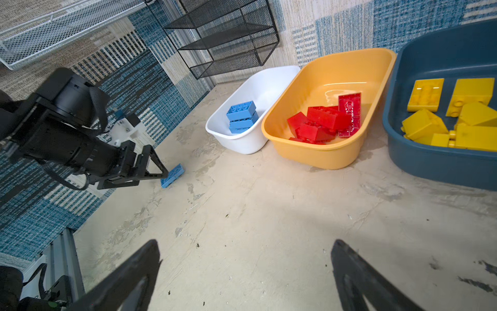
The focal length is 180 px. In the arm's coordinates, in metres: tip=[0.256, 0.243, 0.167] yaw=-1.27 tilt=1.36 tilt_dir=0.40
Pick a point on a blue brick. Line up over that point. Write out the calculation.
Blue brick: at (244, 123)
Spot straight below the gripper: below the picture
Gap right in the picture ≈ -0.046 m
Gap up in the picture ≈ 0.310 m
Picture right, in the arm's axes = (cos(yaw), sin(yaw)) = (cos(-1.27), sin(-1.27)) = (0.296, -0.955)
Picture up, in the arm's axes = (-sin(yaw), cos(yaw)) = (0.955, 0.296)
Move = gap right × picture right + gap up × picture up = -0.046 × (0.296, -0.955) + 0.310 × (0.955, 0.296) = (0.282, 0.136) m
New position = tip + move = (0.256, 0.243) + (0.282, 0.136) = (0.538, 0.379) m
Distance to move = √(0.282² + 0.136²) = 0.313 m
Lined up before the move (within 0.02 m)? 0.313 ≥ 0.02, so no
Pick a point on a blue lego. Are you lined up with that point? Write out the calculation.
Blue lego: at (176, 172)
Spot straight below the gripper: below the picture
Gap right in the picture ≈ -0.250 m
Gap up in the picture ≈ 0.275 m
Picture right, in the arm's axes = (cos(yaw), sin(yaw)) = (cos(-1.27), sin(-1.27)) = (0.296, -0.955)
Picture up, in the arm's axes = (-sin(yaw), cos(yaw)) = (0.955, 0.296)
Move = gap right × picture right + gap up × picture up = -0.250 × (0.296, -0.955) + 0.275 × (0.955, 0.296) = (0.189, 0.320) m
New position = tip + move = (0.256, 0.243) + (0.189, 0.320) = (0.445, 0.563) m
Distance to move = √(0.189² + 0.320²) = 0.372 m
Lined up (within 0.02 m)? 0.372 ≥ 0.02, so no
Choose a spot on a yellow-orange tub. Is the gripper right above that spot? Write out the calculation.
Yellow-orange tub: at (354, 71)
Spot straight below the gripper: below the picture
Gap right in the picture ≈ 0.203 m
Gap up in the picture ≈ 0.336 m
Picture right, in the arm's axes = (cos(yaw), sin(yaw)) = (cos(-1.27), sin(-1.27)) = (0.296, -0.955)
Picture up, in the arm's axes = (-sin(yaw), cos(yaw)) = (0.955, 0.296)
Move = gap right × picture right + gap up × picture up = 0.203 × (0.296, -0.955) + 0.336 × (0.955, 0.296) = (0.381, -0.094) m
New position = tip + move = (0.256, 0.243) + (0.381, -0.094) = (0.637, 0.149) m
Distance to move = √(0.381² + (-0.094)²) = 0.392 m
Lined up (within 0.02 m)? 0.392 ≥ 0.02, so no
